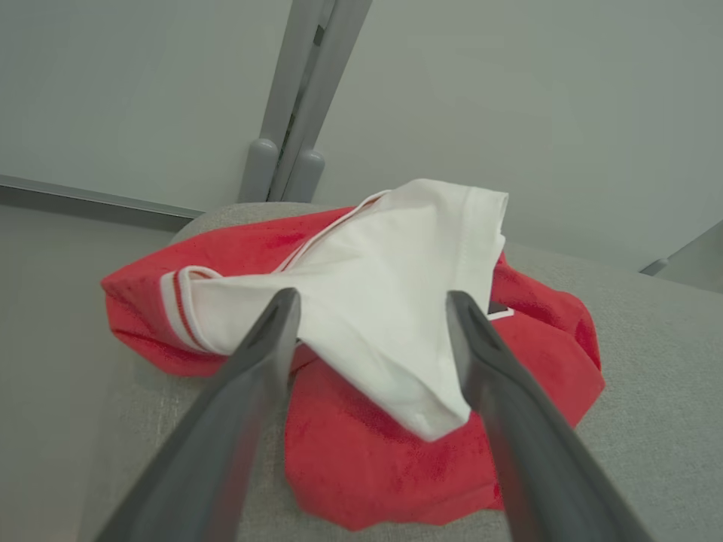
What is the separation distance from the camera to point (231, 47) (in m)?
0.45

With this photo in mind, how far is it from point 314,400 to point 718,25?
730 mm

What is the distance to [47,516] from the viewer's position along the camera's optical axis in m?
0.35

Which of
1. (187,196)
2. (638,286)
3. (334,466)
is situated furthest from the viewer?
(187,196)

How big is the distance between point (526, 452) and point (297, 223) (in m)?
0.17

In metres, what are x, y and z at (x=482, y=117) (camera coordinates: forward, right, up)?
(0.559, 0.180, 0.229)

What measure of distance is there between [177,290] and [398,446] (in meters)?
0.10

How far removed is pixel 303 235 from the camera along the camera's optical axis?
195 millimetres

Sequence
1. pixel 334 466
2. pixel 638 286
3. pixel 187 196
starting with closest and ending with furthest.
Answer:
pixel 334 466 → pixel 638 286 → pixel 187 196

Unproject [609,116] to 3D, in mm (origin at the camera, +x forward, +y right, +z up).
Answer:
(584, 391, 244)

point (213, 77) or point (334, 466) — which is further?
point (213, 77)

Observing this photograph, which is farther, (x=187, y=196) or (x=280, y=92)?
(x=187, y=196)

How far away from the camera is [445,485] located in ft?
0.44

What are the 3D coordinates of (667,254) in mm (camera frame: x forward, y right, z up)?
(900, 766, 43)

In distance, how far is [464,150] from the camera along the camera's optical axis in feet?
1.96

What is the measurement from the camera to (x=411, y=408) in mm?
126

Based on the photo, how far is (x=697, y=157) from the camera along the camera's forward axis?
672mm

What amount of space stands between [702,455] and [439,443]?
0.835 ft

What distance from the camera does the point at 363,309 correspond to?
137mm

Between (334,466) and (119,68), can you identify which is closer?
(334,466)

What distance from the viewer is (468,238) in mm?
167

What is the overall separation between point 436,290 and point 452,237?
0.03m

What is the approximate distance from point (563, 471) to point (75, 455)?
53.3cm
